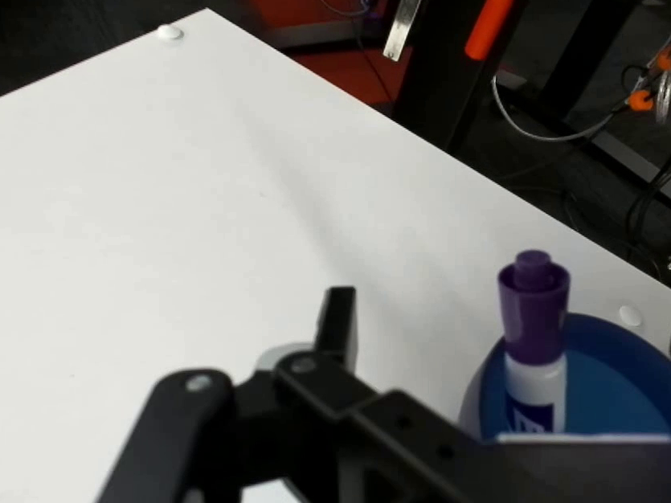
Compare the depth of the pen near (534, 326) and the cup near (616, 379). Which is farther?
cup

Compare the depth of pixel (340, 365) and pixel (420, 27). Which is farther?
pixel (420, 27)

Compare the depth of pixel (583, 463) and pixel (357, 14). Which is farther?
pixel (357, 14)

